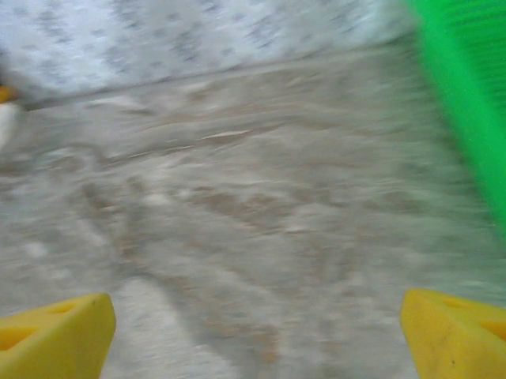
So is the green basket @ (466, 103) left of the fingers, or right of them? right
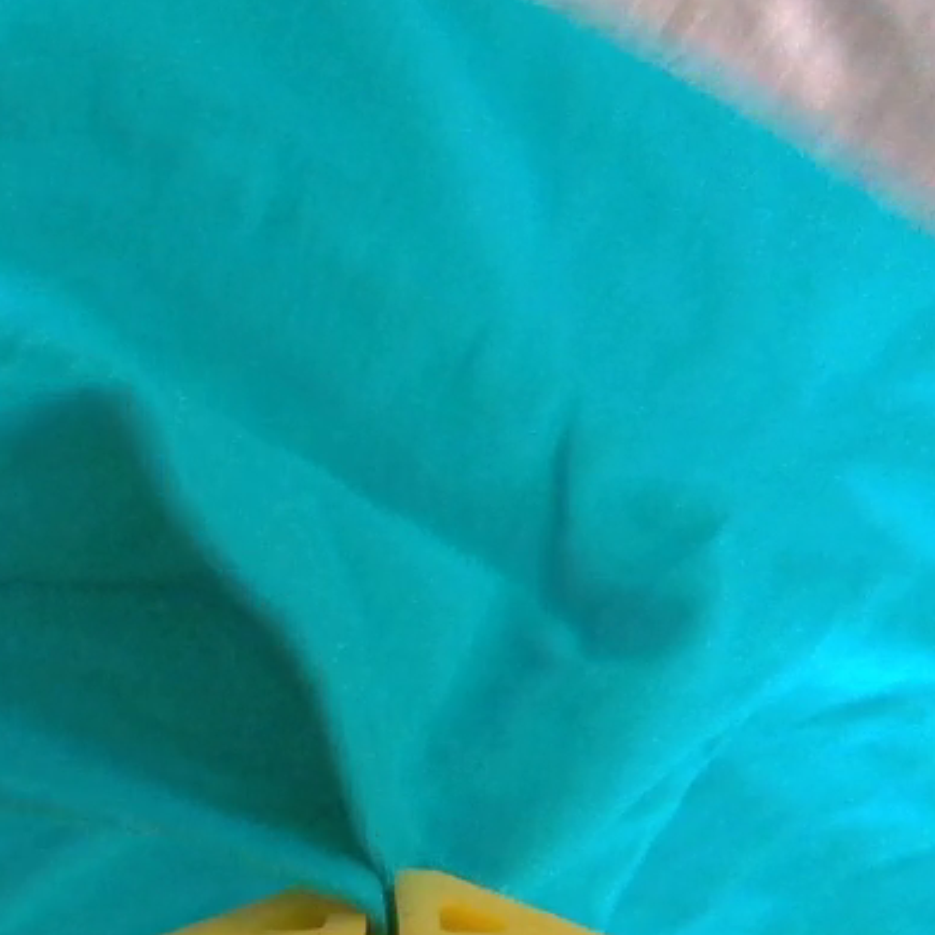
So is the teal t-shirt @ (594, 477) left of the fingers, or right of them? right
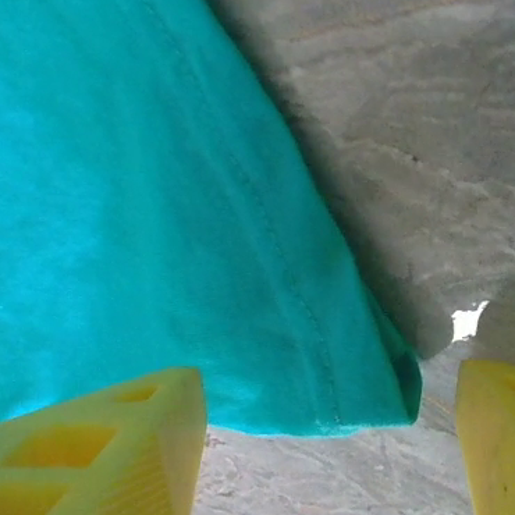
So is the teal shirt @ (59, 155) left of the fingers, or right of them? left
